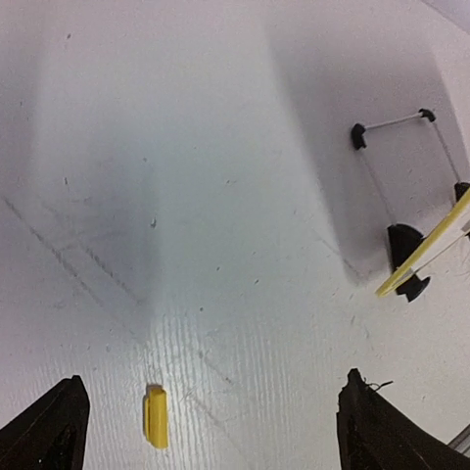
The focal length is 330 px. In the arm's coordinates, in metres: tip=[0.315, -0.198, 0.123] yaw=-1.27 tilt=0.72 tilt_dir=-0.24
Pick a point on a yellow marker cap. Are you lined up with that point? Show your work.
Yellow marker cap: at (157, 421)
Going straight down, the gripper lands at: (139, 337)
Offset right in the picture ~ 0.010 m
Offset up in the picture ~ -0.060 m
Picture right, in the arm's axes = (cos(yaw), sin(yaw)) = (cos(-1.27), sin(-1.27)) = (0.296, -0.955)
Picture up, in the arm's axes = (-sin(yaw), cos(yaw)) = (0.955, 0.296)
Move = offset right * picture right + offset up * picture up = 0.010 * (0.296, -0.955) + (-0.060) * (0.955, 0.296) = (-0.054, -0.027) m
Target = tip + move = (0.315, -0.198) + (-0.054, -0.027) = (0.261, -0.225) m
Length of the move = sqrt((-0.054)**2 + (-0.027)**2) = 0.060 m
Lined up (within 0.02 m)? 0.060 >= 0.02, so no
